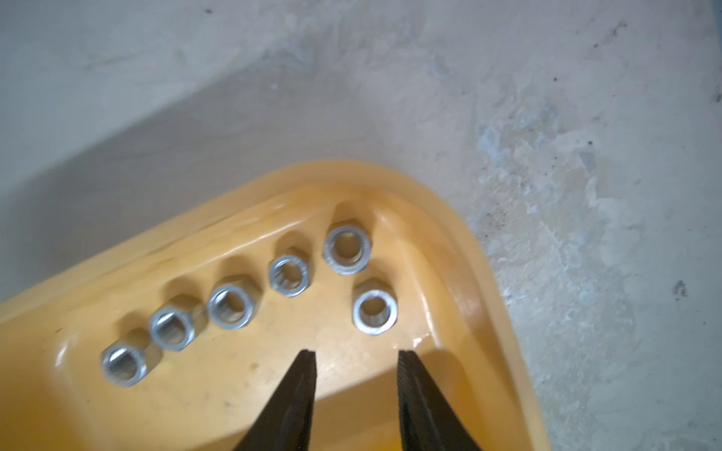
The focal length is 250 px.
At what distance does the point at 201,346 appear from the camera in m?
0.151

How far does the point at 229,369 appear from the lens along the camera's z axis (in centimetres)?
15.3

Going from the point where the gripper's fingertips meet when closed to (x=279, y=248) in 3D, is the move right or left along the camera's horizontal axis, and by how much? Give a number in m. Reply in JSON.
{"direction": "left", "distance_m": 0.044}

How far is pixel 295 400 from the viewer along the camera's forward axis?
7.2 cm

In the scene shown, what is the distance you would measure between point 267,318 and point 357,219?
7.5cm

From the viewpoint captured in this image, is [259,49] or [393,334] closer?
[259,49]

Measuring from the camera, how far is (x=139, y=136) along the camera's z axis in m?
0.134

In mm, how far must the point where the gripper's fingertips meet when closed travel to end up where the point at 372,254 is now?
58

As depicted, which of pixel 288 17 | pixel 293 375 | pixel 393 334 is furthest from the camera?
pixel 393 334

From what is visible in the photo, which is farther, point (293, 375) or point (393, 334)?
point (393, 334)

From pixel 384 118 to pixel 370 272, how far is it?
7.8cm

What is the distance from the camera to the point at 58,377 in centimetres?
15.3

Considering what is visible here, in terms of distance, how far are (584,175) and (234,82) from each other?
0.628 feet

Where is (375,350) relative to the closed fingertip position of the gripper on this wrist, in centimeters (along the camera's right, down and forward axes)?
(1.0, 1.9, 5.6)

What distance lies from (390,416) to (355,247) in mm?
104

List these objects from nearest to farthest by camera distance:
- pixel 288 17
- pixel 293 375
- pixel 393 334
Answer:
pixel 293 375 < pixel 288 17 < pixel 393 334

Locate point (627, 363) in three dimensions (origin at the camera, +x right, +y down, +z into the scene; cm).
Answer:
(16.7, 8.1, 15.6)

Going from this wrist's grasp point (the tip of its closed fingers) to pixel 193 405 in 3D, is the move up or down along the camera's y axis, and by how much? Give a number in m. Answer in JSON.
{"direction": "down", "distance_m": 0.055}

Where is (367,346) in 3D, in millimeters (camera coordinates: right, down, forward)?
(6, 68, 151)

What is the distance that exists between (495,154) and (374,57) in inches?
3.10

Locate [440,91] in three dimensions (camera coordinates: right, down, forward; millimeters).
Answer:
(43, -64, 131)

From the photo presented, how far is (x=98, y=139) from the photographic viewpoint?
135mm

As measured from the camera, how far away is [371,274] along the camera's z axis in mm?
143

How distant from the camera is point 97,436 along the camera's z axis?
0.522 feet

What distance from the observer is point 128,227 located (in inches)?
5.62

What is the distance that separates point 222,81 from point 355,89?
0.069 metres
